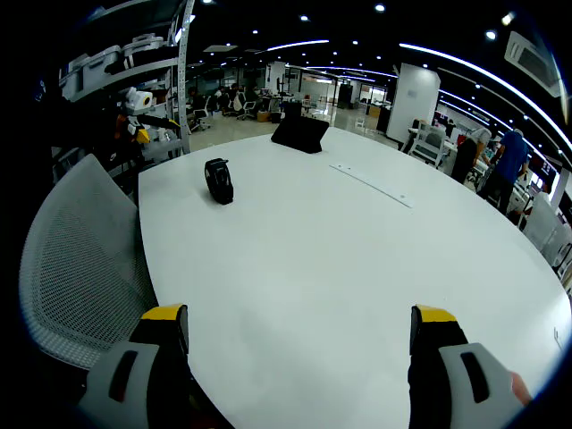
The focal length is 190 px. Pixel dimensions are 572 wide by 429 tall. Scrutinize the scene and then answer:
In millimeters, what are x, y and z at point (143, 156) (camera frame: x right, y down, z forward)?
(-901, -375, 829)

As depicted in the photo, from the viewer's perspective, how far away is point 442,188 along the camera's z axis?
1.980ft

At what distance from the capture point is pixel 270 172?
533 millimetres

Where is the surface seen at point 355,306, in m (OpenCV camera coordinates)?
(0.088, 0.124, 0.240)

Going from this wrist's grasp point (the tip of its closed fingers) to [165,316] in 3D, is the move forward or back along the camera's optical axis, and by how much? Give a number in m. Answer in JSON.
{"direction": "back", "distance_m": 0.046}

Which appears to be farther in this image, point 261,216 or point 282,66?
point 282,66

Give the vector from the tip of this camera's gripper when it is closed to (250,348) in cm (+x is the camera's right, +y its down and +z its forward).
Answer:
(-5.6, 9.4, 6.1)

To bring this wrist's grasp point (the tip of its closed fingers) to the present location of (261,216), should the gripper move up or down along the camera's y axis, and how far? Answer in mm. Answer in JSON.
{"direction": "up", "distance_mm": 67}

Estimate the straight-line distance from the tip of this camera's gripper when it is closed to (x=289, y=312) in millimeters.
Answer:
122

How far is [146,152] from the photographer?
847 mm

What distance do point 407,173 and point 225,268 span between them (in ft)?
2.395

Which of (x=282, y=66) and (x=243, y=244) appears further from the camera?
(x=282, y=66)

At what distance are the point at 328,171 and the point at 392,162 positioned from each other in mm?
377

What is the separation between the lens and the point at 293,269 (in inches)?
11.27

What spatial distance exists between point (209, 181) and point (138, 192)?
279 millimetres

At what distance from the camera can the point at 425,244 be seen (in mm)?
343

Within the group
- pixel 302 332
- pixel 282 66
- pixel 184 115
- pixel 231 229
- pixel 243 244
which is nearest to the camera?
pixel 302 332

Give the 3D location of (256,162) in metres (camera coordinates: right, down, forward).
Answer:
(-0.122, -0.185, 0.590)

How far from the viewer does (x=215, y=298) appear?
0.234 metres

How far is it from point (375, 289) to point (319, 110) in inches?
235.14

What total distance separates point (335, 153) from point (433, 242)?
0.511 m

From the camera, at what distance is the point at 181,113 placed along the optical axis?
880 millimetres

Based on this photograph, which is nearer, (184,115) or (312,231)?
(312,231)

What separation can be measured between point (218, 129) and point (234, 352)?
4504 mm

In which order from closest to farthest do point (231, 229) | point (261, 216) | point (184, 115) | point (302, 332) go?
point (302, 332) < point (231, 229) < point (261, 216) < point (184, 115)

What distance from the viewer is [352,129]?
4.600 meters

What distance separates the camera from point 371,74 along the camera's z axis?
456.4 cm
